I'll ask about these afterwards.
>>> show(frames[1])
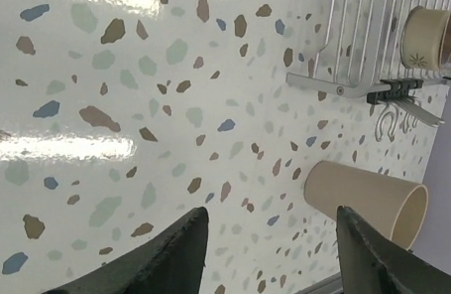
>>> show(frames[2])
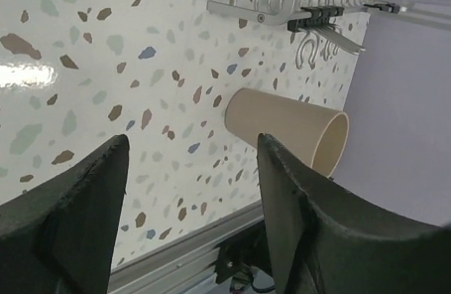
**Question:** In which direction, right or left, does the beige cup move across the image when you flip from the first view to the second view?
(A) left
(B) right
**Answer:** A

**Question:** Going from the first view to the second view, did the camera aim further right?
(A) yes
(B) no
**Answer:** A

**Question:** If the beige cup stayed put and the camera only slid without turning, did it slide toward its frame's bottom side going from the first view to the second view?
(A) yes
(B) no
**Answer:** A

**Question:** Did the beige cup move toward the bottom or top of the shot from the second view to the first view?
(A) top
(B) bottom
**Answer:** B

